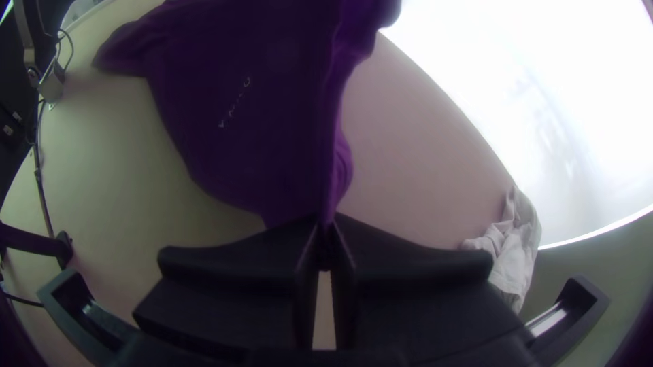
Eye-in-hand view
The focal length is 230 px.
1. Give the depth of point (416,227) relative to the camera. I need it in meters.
roughly 0.310 m
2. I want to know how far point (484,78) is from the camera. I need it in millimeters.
roughly 486 mm
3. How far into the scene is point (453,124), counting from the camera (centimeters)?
roughly 41.4 cm
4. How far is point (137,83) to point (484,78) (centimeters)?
roughly 75.9 cm
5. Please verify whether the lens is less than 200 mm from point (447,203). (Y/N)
N
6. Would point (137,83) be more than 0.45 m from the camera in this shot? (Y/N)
N
